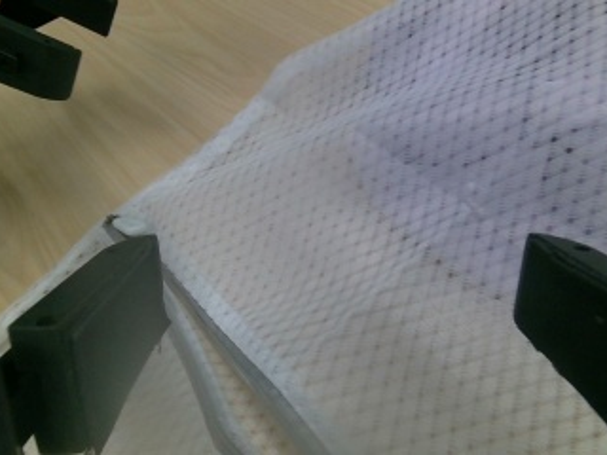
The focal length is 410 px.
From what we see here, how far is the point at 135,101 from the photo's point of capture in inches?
11.05

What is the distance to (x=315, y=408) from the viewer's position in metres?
0.151

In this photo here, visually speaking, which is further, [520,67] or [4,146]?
[4,146]

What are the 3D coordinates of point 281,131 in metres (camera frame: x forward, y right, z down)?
(0.229, -0.012, -0.053)

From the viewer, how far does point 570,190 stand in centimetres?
15.9

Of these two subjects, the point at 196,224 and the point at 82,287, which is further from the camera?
the point at 196,224

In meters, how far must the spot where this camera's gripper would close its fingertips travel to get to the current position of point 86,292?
0.062

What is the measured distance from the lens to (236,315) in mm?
179

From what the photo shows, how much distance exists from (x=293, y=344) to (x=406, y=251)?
62 millimetres

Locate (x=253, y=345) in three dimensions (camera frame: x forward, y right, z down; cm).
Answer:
(16.9, -2.1, 4.9)

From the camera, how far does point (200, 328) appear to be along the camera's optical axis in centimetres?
17.8

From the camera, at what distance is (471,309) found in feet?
0.519

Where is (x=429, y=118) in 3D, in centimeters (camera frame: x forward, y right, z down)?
(19.9, 6.1, -5.3)

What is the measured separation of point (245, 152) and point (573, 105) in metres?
0.154

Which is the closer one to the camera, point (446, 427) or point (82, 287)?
point (82, 287)

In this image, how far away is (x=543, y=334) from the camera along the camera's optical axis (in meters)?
0.087

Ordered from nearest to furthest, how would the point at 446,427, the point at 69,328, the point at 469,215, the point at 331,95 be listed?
1. the point at 69,328
2. the point at 446,427
3. the point at 469,215
4. the point at 331,95

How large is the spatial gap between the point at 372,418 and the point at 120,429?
9.6cm

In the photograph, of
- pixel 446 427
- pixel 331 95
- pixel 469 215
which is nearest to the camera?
pixel 446 427

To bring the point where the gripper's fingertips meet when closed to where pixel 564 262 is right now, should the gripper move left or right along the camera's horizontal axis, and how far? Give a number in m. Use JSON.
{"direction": "right", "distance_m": 0.043}

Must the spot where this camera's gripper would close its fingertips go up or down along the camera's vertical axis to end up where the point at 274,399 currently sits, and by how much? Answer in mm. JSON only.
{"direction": "down", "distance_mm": 59}

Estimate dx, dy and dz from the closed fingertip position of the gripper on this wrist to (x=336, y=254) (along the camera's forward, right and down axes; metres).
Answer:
(0.073, 0.007, 0.006)

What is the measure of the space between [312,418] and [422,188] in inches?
4.29

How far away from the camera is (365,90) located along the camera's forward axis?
0.221 m

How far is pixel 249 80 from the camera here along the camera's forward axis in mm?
276

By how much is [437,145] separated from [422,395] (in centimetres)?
11.1

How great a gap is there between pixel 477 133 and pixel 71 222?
0.703 feet
